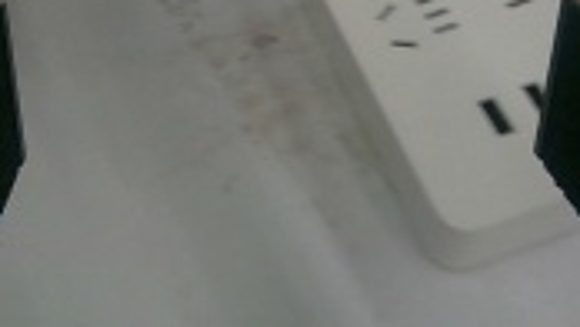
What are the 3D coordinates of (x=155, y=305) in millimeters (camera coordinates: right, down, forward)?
(-42, 43, 223)

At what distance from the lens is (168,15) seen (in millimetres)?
276

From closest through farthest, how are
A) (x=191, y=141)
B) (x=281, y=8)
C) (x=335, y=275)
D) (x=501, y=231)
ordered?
(x=501, y=231)
(x=335, y=275)
(x=191, y=141)
(x=281, y=8)

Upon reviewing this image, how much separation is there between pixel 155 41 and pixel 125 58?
0.043ft

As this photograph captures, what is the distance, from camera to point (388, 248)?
22.7 cm

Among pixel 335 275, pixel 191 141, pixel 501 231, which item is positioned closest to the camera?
pixel 501 231

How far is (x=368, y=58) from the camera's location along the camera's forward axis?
22.5 cm

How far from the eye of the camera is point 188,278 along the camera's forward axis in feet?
0.744

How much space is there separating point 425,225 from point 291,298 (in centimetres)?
4.5

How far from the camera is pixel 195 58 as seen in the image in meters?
0.265

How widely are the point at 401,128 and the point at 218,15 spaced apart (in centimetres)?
9.7

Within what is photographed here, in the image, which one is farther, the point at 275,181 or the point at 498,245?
the point at 275,181

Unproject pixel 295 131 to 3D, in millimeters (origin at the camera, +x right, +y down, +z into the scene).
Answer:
(1, -11, 248)

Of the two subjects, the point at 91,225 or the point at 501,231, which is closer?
the point at 501,231

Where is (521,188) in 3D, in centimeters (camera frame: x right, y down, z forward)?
(6.1, 0.6, 20.2)

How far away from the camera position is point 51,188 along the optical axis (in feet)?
0.801

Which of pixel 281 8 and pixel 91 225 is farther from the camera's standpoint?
pixel 281 8

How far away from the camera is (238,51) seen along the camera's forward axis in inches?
10.44

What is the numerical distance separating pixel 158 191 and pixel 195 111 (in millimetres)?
32

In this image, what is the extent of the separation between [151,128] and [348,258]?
82 mm

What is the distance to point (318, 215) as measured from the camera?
23.4cm

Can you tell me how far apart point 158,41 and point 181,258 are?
87 mm

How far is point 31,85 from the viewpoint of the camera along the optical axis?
0.870 ft
